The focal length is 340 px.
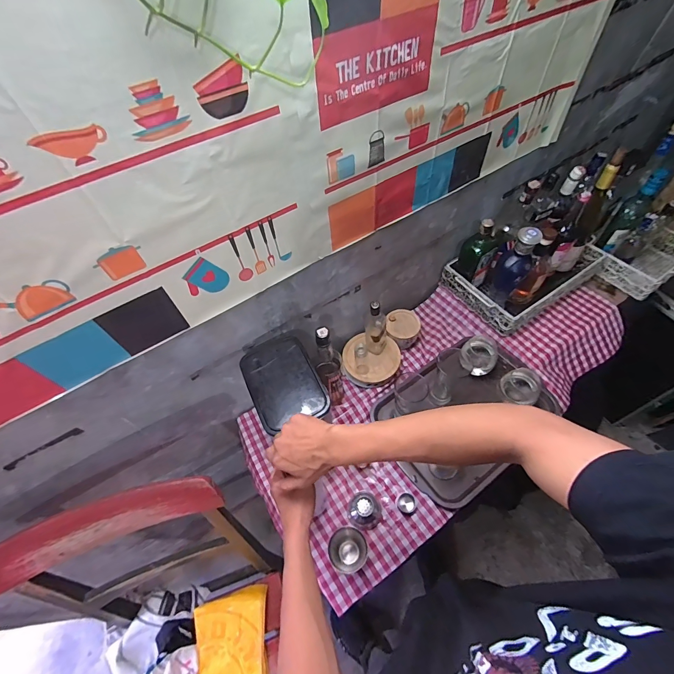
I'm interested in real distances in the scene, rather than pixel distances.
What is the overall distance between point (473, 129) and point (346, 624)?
57.37 inches

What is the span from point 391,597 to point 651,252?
138.9 centimetres

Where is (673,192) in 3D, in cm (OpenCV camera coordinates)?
(106.8, -45.8, 107.2)

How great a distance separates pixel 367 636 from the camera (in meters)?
1.090

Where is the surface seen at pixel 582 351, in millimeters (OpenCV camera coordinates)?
(668, 39, 920)

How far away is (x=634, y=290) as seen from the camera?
3.087 ft

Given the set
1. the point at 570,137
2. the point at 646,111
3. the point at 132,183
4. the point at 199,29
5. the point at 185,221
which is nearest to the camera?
the point at 199,29

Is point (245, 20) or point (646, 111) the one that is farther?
point (646, 111)

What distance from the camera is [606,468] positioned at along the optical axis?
270 mm

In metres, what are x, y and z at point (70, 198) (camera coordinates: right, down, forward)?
(-0.305, -0.158, 0.386)

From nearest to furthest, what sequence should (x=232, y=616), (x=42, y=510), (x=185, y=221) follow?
(x=185, y=221) → (x=42, y=510) → (x=232, y=616)

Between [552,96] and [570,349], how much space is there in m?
0.610

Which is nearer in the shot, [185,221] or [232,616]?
[185,221]

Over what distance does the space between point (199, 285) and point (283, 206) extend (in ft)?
0.623

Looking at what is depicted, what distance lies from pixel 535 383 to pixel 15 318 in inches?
38.45

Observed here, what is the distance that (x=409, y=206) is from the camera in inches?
28.77

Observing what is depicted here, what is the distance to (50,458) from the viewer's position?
625 millimetres

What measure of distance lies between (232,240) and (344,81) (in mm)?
280

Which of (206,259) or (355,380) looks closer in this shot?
(206,259)

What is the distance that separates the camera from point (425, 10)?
0.472 m

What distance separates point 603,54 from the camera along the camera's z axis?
759 mm

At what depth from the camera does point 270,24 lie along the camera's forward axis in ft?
1.247

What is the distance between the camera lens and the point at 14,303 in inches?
16.66
